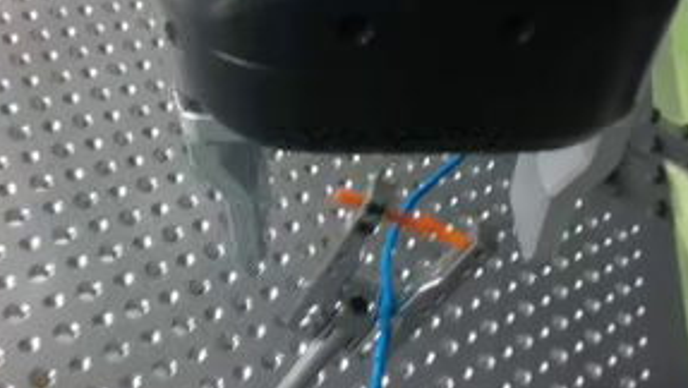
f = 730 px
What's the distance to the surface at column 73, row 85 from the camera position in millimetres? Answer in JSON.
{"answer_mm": 355}
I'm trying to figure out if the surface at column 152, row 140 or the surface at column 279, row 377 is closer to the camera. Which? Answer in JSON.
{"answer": "surface at column 279, row 377"}
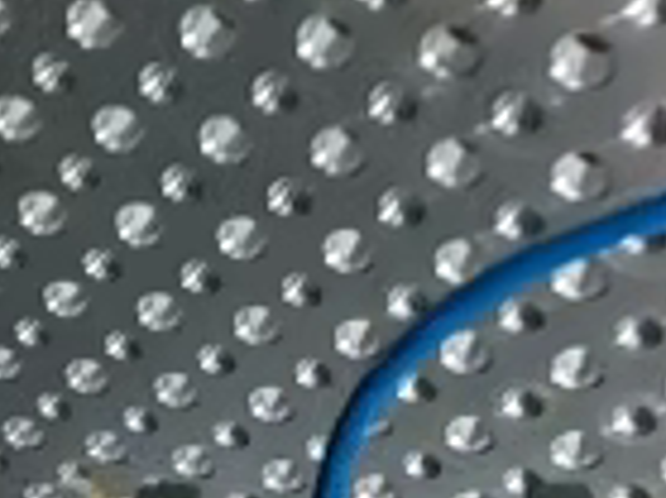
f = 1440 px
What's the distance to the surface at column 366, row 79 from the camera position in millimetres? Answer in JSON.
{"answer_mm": 230}
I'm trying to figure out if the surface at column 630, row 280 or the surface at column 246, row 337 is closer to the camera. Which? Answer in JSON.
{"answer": "surface at column 630, row 280"}
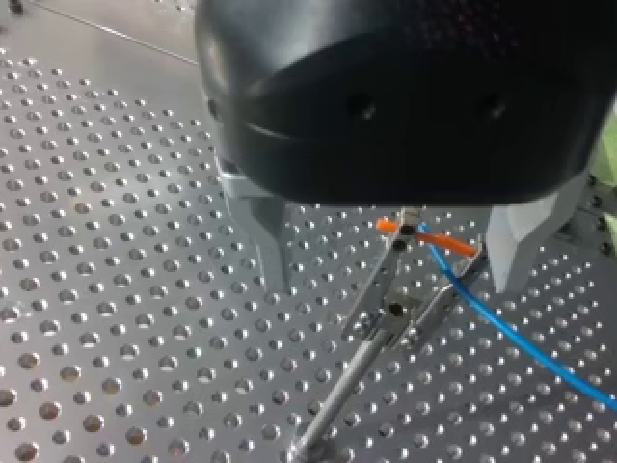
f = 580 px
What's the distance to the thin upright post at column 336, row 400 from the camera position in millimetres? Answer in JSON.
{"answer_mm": 255}
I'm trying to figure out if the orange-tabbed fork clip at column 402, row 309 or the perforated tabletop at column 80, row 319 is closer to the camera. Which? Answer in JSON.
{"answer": "orange-tabbed fork clip"}
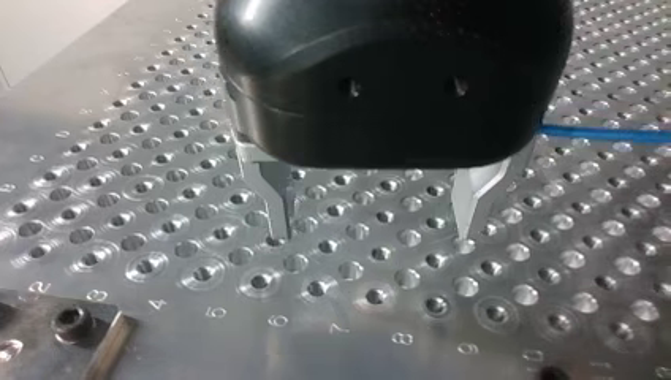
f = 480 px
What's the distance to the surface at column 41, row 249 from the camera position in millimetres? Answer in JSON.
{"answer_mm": 172}
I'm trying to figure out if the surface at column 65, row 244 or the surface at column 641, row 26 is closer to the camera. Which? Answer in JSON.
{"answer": "surface at column 65, row 244"}
